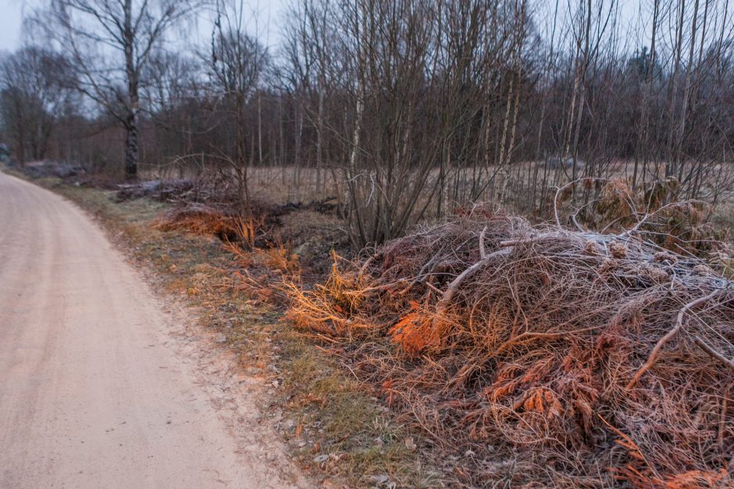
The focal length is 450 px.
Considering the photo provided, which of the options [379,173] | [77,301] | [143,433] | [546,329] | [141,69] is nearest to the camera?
[143,433]

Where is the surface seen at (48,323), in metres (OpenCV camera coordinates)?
(-3.66, 0.91, 5.18)

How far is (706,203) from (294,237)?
747cm

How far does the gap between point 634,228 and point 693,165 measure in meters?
3.54

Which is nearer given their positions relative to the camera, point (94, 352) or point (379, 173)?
point (94, 352)

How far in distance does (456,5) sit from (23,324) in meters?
6.97

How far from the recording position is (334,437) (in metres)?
3.47

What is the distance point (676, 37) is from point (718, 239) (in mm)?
3849

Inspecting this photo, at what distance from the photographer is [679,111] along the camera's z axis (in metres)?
8.23

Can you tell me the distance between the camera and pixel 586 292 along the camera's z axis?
4.35 metres

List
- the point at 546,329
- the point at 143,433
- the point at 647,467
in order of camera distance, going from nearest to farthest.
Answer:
the point at 647,467, the point at 143,433, the point at 546,329

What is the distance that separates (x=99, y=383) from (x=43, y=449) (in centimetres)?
92

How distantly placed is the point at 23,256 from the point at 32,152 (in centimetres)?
4334

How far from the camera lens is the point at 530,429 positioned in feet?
11.1

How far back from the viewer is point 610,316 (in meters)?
4.04

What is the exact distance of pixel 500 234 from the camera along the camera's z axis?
558cm

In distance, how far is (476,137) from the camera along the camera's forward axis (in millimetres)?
8336

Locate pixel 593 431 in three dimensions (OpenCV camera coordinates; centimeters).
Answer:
(167, 138, 332)

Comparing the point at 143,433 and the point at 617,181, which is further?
the point at 617,181

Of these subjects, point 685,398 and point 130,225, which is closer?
point 685,398

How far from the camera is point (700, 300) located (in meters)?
3.77

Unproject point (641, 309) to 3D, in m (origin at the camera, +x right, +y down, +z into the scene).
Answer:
(2.39, 0.56, 3.93)

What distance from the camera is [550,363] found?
3865mm
